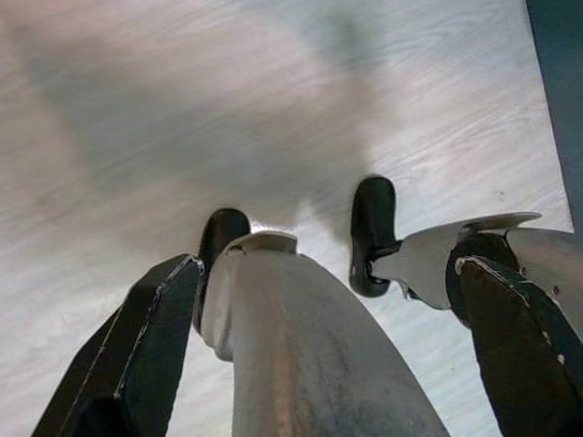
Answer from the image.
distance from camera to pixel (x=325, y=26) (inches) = 24.3
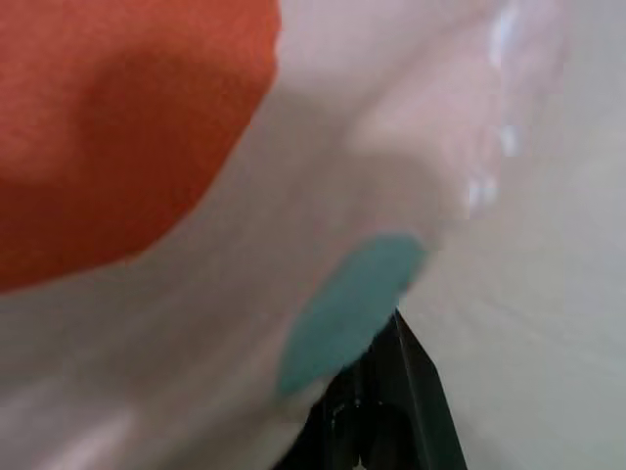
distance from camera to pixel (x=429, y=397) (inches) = 2.7
